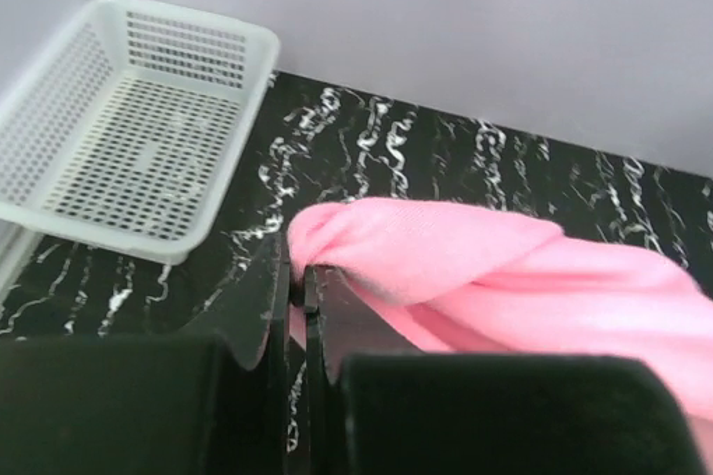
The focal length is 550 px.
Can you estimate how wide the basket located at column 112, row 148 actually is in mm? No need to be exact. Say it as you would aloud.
Two hundred fifty-nine millimetres
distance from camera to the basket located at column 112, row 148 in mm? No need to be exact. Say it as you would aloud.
Six hundred eighty-one millimetres
